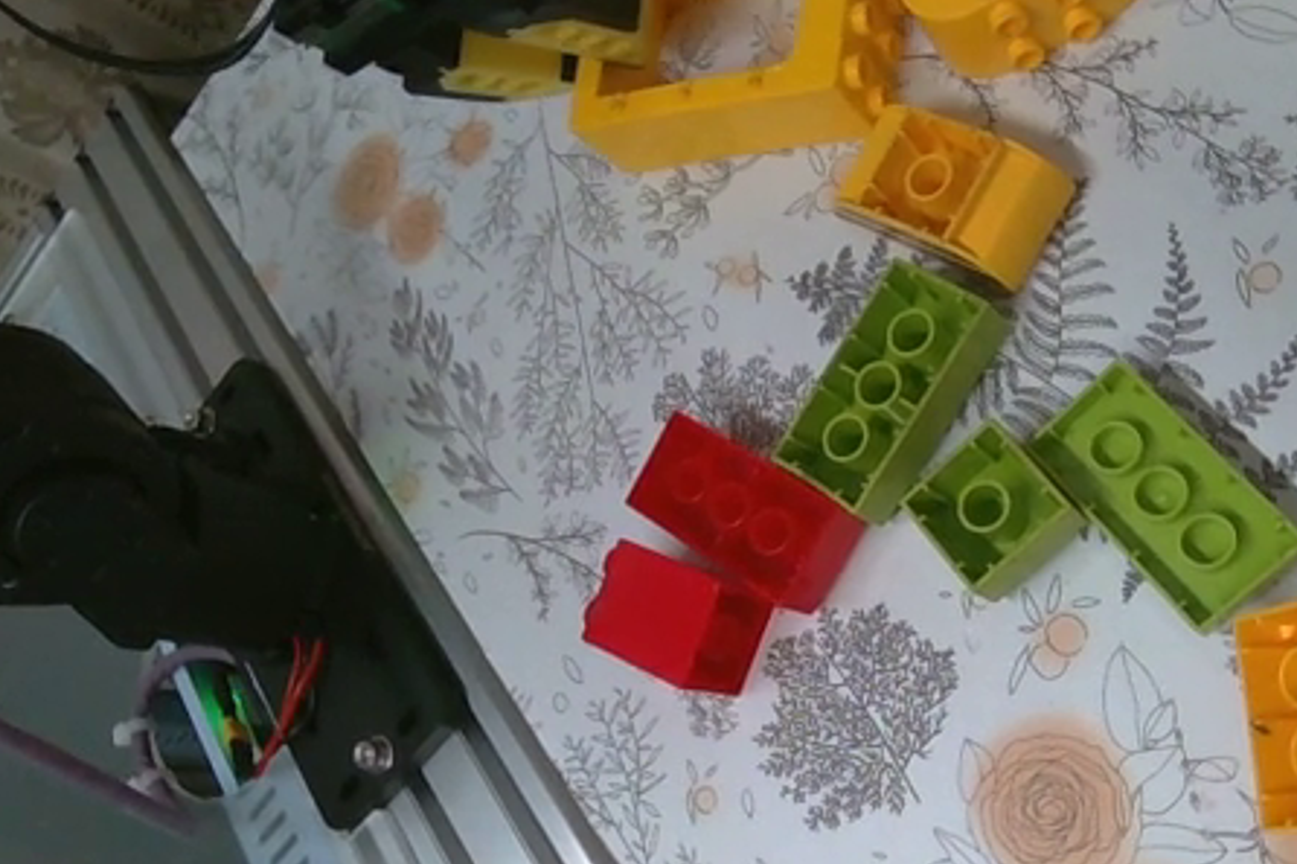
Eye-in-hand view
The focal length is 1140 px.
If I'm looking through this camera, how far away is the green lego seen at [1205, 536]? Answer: The camera is 10.5 inches from the green lego seen at [1205, 536].
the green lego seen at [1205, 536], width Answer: Approximately 1.2 inches.
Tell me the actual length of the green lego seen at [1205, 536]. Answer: That's around 2.5 inches.
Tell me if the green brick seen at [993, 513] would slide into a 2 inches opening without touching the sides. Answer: Yes.
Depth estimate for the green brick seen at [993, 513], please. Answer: That's 11.3 inches.
